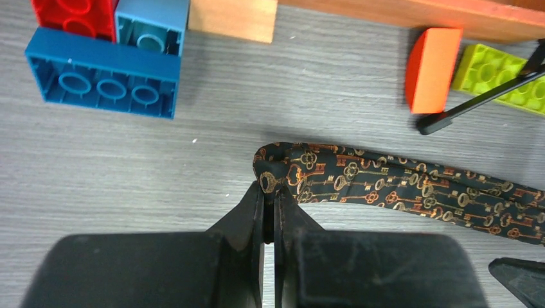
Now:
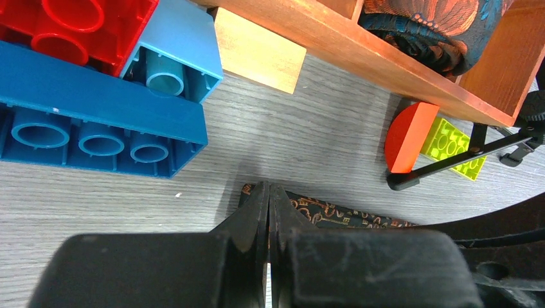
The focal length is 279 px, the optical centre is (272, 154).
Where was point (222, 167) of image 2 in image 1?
[227, 116]
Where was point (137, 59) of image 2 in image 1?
[121, 27]
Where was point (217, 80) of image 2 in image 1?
[180, 33]
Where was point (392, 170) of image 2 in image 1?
[414, 111]
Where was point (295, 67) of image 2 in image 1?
[269, 18]
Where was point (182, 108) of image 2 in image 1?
[161, 58]
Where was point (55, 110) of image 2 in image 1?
[70, 60]
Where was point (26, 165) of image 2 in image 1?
[93, 119]
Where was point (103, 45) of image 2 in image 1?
[105, 23]
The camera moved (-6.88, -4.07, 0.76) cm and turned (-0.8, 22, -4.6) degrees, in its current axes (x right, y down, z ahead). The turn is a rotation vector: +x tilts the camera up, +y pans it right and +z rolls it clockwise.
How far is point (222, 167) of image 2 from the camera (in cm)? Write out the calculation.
In image 1: (227, 116)
Lens distortion: small
Corrected for the turn = (227, 116) rotated by (0.8, -22, 4.6) degrees = (107, 97)
Shift in x = 107 - 222 = -115 px
Pixels from centre = 107 - 272 = -165 px
Depth = (focal length * move right - pixels from centre * move ahead) / shift = (279 * (-6.88) - (-165) * 0.76) / (-115) = (-1919.52 - (-125.4)) / (-115) = -1794.12 / (-115) = 15.6 cm
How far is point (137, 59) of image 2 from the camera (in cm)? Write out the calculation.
In image 1: (121, 27)
Lens distortion: small
Corrected for the turn = (121, 27) rotated by (0.8, -22, 4.6) degrees = (-50, -47)
Shift in x = -50 - 137 = -187 px
Pixels from centre = -50 - 272 = -322 px
Depth = (focal length * move right - pixels from centre * move ahead) / shift = (279 * (-6.88) - (-322) * 0.76) / (-187) = (-1919.52 - (-244.72)) / (-187) = -1674.8 / (-187) = 9.0 cm
